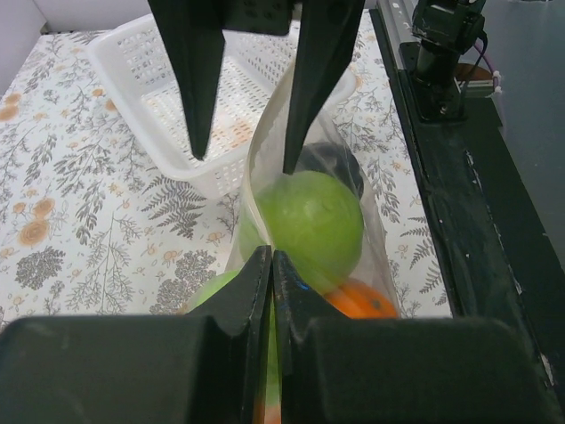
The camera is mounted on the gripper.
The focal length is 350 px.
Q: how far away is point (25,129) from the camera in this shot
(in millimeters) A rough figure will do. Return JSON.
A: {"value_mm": 579}
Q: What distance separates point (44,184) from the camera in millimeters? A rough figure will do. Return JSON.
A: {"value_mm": 509}
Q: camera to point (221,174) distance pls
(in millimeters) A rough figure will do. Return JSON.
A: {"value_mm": 408}
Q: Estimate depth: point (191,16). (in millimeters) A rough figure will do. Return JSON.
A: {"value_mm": 149}
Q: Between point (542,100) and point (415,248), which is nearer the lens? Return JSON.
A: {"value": "point (415,248)"}
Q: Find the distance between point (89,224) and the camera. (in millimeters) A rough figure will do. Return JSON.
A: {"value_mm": 464}
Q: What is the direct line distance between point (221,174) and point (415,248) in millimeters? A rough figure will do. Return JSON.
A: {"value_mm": 246}
